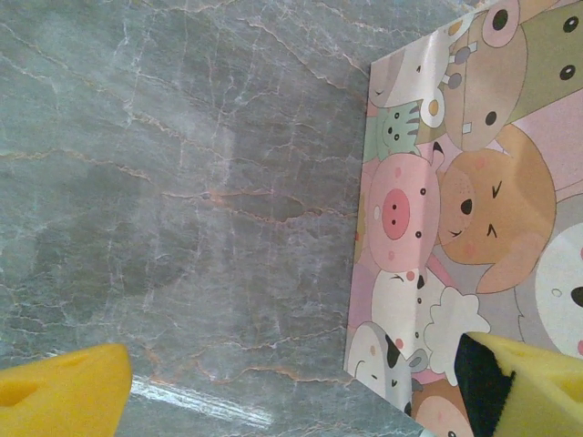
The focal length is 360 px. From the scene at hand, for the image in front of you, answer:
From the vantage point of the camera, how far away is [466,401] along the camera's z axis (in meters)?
0.089

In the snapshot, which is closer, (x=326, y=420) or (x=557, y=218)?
(x=557, y=218)

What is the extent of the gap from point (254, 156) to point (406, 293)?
4.54 inches

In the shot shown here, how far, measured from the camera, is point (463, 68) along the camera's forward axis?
170 millimetres

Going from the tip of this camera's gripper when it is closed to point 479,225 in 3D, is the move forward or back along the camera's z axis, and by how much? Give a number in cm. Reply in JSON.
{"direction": "forward", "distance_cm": 6.4}

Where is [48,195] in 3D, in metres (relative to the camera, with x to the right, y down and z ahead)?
(-0.109, -0.011, 0.163)

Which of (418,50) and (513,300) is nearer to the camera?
(513,300)

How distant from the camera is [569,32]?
0.423 feet

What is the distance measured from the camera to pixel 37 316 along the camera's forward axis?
0.539 ft

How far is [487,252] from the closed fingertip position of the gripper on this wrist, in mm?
105

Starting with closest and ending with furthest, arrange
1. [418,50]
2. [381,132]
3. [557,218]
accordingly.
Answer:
1. [557,218]
2. [418,50]
3. [381,132]

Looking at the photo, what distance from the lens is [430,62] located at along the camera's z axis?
0.621 feet

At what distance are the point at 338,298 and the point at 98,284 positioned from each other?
0.144m

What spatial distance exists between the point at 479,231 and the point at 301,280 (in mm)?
108

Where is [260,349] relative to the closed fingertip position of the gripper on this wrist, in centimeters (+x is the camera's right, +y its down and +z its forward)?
(-1.8, 4.4, 12.3)

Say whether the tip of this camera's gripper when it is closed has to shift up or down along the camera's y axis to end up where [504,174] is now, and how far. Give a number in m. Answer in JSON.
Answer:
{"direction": "up", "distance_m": 0.053}

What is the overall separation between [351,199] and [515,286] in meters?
0.116

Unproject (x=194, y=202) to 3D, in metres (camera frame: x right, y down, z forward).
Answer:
(-0.050, -0.009, 0.193)

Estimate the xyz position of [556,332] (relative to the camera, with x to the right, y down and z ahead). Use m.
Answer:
(0.096, 0.041, 0.127)

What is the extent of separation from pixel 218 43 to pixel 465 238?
0.526 ft

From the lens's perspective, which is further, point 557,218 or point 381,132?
point 381,132

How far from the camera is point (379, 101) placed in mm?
225

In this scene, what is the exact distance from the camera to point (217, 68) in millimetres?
193

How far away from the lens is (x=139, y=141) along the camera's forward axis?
17.8 centimetres

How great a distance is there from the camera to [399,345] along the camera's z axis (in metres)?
0.201

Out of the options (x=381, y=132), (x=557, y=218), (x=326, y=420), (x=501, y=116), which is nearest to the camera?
(x=557, y=218)

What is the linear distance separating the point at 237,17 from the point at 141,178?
0.103 meters
